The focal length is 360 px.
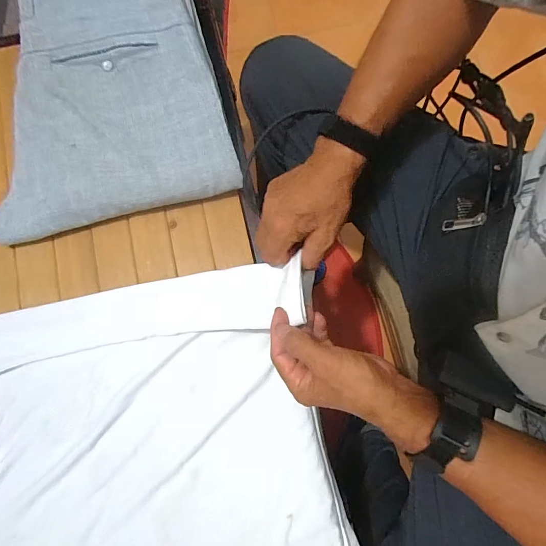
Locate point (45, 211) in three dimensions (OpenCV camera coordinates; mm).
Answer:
(-278, -75, 466)

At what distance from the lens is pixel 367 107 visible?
32.3cm

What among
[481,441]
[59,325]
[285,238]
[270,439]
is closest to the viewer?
[481,441]

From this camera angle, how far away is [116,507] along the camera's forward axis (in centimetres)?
41.3

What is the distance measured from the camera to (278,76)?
1.445 ft

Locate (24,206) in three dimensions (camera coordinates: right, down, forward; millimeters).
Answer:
(-306, -83, 472)

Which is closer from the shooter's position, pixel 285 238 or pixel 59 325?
pixel 285 238

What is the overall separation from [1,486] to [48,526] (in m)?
0.071

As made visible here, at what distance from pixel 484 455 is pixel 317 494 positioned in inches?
7.80

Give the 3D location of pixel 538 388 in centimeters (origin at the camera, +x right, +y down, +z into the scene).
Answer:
(22.4, 9.8, 28.0)

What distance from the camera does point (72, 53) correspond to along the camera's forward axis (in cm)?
47.7

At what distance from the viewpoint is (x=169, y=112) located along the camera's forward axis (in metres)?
0.471

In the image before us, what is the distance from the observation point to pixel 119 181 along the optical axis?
1.496ft

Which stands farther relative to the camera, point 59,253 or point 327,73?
point 59,253

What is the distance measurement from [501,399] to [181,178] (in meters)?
0.421

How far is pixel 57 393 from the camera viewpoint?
0.444 meters

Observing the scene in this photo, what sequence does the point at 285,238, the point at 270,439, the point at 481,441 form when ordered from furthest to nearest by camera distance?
the point at 270,439, the point at 285,238, the point at 481,441

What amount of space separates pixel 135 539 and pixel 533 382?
1.449ft

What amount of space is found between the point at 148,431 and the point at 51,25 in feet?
1.693

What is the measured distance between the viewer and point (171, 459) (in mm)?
419

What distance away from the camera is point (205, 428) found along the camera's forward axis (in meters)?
0.423

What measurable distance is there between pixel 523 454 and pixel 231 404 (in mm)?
293

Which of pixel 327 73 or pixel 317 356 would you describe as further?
pixel 327 73
